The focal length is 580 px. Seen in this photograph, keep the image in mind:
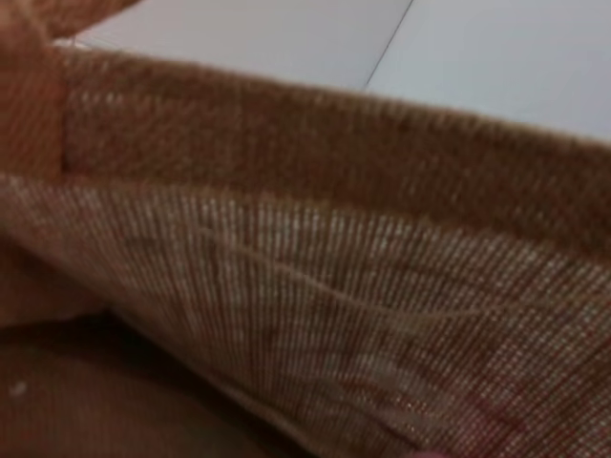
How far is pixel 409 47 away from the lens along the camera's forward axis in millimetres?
583

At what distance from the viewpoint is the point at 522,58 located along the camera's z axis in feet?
1.67

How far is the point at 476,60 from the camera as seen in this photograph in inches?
21.13

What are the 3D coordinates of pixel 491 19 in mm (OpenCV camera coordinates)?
(162, -190, 526)

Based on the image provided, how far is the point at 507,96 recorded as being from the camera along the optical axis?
518mm

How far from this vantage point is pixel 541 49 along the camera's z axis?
1.635 feet

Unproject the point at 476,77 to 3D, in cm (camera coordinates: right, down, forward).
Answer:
(15.2, -14.1, 53.7)

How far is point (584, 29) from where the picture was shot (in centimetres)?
47.5

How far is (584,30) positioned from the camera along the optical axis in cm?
47.5

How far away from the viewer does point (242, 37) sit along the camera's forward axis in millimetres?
591

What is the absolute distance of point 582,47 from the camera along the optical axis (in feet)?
1.56
